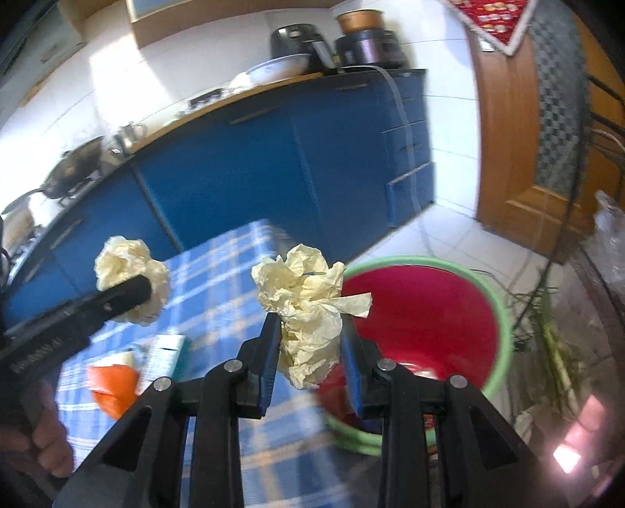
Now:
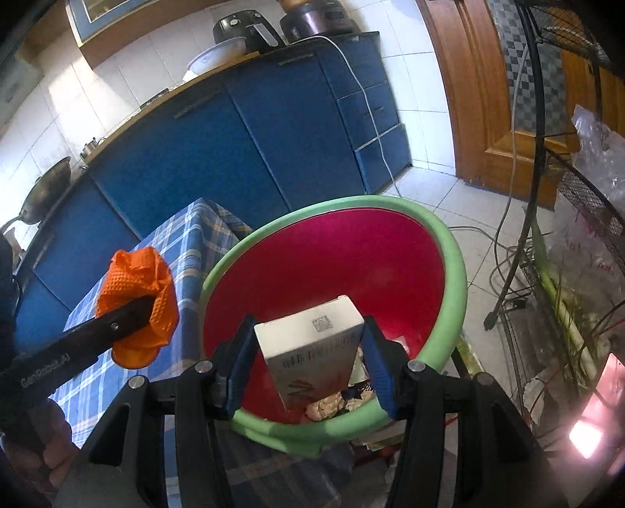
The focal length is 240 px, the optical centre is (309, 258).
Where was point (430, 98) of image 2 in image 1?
[464, 142]
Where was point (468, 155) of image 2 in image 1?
[490, 202]
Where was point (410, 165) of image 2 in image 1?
[433, 202]
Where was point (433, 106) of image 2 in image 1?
[465, 151]
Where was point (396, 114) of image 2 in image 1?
[429, 152]
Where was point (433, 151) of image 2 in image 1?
[457, 192]
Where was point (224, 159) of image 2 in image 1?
[271, 174]
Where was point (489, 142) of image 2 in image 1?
[511, 194]
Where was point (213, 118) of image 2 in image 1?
[267, 131]
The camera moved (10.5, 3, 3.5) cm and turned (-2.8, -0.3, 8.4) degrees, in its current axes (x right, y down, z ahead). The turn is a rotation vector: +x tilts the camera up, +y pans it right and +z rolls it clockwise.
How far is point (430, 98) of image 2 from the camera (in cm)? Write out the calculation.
In image 1: (464, 142)
Lens distortion: too large to triangulate
Estimated depth ≈ 82.5 cm
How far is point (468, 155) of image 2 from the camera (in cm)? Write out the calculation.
In image 1: (490, 202)
Lens distortion: too large to triangulate
Estimated depth ≈ 83.0 cm
